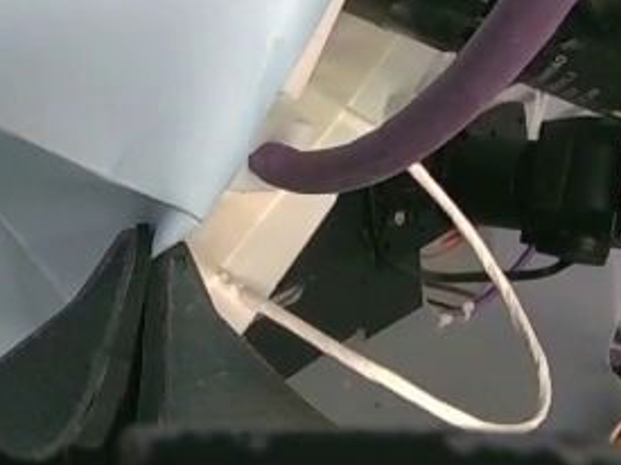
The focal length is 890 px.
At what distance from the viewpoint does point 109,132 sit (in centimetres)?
13.7

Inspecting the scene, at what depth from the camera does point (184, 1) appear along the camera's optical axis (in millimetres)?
142

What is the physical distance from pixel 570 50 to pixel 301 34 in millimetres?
99

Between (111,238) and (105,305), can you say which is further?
(111,238)

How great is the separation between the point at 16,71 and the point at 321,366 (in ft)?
1.486

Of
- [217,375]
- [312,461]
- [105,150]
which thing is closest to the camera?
[312,461]

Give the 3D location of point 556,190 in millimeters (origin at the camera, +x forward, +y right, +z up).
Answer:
(563, 148, 27)

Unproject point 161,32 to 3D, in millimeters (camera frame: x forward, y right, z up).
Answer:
(141, -24, 33)

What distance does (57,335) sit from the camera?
0.312ft

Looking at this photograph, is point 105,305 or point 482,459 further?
point 105,305

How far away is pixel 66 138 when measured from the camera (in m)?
0.136

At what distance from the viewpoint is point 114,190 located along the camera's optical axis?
0.137 m

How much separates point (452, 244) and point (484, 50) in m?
0.566

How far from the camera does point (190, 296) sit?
11.1cm

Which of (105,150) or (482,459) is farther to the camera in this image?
(105,150)

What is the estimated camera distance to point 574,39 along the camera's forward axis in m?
0.219

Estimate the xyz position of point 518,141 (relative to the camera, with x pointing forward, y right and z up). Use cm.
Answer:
(61.0, 13.7, 6.2)

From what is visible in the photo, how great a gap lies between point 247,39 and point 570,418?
0.772m

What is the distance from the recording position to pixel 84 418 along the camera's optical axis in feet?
0.239

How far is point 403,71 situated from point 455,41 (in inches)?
2.16

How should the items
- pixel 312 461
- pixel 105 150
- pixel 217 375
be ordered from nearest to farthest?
1. pixel 312 461
2. pixel 217 375
3. pixel 105 150

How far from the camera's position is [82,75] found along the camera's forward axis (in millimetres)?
138
